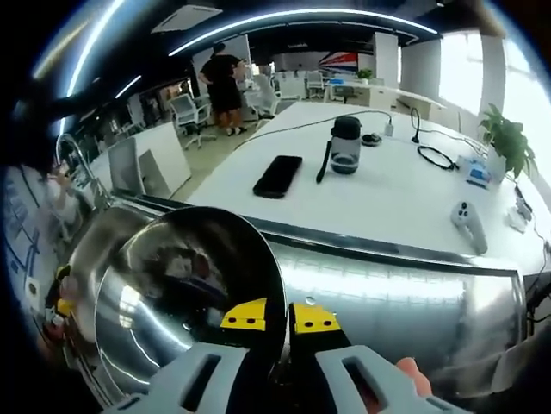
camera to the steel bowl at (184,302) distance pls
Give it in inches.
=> 6.7 inches
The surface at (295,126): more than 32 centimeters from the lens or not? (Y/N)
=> Y
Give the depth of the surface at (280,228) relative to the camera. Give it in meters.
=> 0.256 meters
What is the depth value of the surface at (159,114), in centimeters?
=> 389.5 centimeters
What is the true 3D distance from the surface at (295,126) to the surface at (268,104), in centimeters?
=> 166.8 centimeters
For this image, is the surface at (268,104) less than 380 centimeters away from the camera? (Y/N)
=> Y
